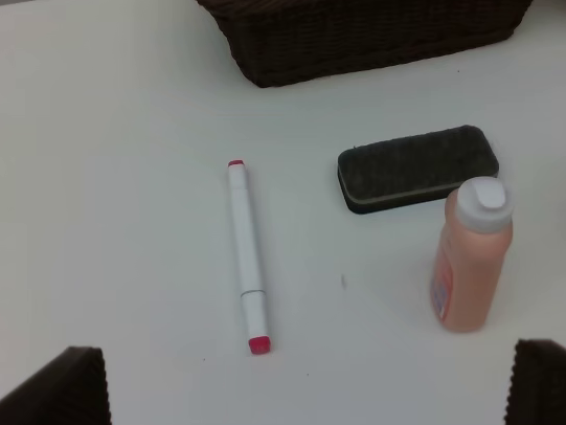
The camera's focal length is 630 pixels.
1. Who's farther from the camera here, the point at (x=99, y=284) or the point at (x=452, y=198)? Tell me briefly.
The point at (x=99, y=284) lies farther out.
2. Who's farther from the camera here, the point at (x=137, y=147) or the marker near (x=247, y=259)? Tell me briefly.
The point at (x=137, y=147) lies farther out.
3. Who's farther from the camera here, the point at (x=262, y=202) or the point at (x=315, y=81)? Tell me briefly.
The point at (x=315, y=81) lies farther out.
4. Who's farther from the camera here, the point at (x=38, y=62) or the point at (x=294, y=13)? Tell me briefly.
The point at (x=38, y=62) lies farther out.
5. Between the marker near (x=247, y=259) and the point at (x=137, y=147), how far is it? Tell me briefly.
My estimate is 15.2 cm.
